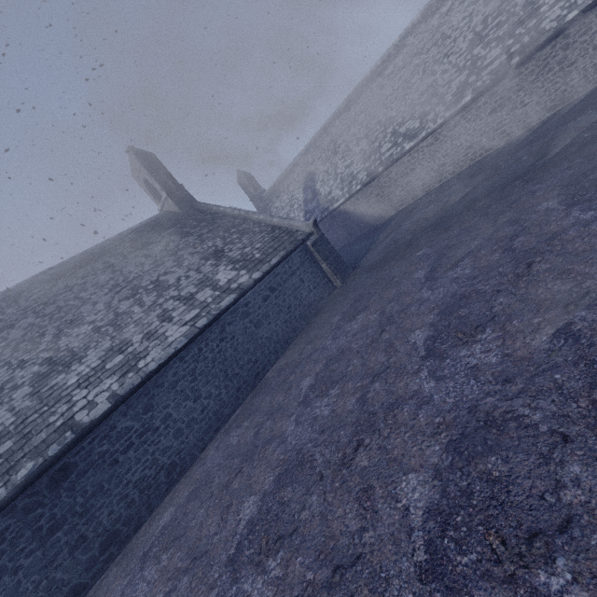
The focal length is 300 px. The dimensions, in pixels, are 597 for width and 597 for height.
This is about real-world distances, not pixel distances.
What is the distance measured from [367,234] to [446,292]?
1524cm

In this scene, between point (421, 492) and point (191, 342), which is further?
point (191, 342)

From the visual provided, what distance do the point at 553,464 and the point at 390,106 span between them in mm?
22756

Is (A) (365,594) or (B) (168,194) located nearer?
(A) (365,594)

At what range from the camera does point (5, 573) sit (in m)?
6.29

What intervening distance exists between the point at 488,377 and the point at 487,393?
30 cm

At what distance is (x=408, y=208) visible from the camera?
19.1 metres

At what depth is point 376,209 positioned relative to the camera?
2162 cm

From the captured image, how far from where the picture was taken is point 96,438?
25.5 ft

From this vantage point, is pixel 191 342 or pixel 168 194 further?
pixel 168 194

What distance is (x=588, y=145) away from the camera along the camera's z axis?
840 centimetres

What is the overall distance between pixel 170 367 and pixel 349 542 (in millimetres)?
7325

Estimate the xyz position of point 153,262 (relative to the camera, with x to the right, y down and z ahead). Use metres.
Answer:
(-6.47, -1.60, 13.32)

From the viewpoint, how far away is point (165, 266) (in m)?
13.0

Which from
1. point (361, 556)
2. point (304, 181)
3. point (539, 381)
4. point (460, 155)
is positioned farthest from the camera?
point (304, 181)

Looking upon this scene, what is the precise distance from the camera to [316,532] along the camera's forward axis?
4.09m

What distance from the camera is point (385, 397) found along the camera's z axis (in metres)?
5.42

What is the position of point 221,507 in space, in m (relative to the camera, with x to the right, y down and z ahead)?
(-1.57, 4.26, 6.07)

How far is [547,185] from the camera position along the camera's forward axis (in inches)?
320

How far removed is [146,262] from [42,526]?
9501mm

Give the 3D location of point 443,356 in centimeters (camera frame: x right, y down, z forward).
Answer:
(256, 103, 527)

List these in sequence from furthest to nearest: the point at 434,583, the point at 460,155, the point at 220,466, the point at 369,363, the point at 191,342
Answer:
1. the point at 460,155
2. the point at 191,342
3. the point at 220,466
4. the point at 369,363
5. the point at 434,583

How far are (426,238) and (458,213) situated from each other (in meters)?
1.49
